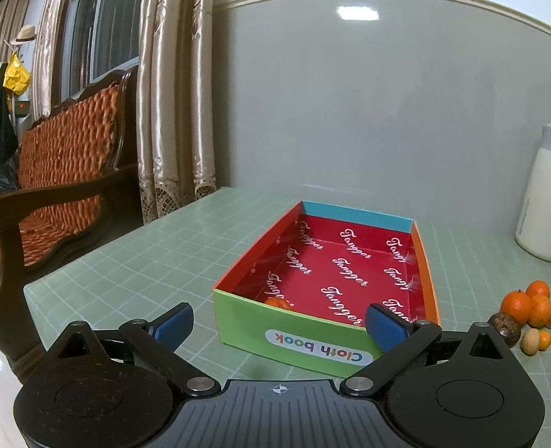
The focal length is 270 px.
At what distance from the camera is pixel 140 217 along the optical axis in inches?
29.02

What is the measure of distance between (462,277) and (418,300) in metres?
0.141

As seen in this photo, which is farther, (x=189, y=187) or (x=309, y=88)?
(x=189, y=187)

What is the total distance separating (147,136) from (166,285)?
0.483 metres

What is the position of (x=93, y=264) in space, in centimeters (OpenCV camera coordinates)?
(-25.4, 5.3, 31.3)

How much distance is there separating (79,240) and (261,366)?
683 mm

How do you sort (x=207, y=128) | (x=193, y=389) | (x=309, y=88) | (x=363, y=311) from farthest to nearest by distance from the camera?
(x=207, y=128), (x=309, y=88), (x=363, y=311), (x=193, y=389)

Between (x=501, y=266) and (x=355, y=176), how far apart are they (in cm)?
37.0

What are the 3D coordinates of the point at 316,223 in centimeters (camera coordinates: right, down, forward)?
(5.9, -0.1, 38.8)

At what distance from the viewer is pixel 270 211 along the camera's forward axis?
20.21 inches

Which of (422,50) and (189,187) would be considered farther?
(189,187)

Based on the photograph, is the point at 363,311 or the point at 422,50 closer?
the point at 363,311

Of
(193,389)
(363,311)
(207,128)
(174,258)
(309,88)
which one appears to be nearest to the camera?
(193,389)

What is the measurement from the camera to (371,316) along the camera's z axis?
0.405 ft

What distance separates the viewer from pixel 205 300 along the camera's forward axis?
26.3 cm

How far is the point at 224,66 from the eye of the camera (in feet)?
2.102

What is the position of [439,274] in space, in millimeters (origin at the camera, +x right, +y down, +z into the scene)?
(218, 65, 310)

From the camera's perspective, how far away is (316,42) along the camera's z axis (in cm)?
52.4

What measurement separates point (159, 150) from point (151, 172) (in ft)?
0.209

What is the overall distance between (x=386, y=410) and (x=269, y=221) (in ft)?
1.398

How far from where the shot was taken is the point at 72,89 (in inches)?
49.43

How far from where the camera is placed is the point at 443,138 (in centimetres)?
47.5

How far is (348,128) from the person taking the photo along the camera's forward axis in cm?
56.3
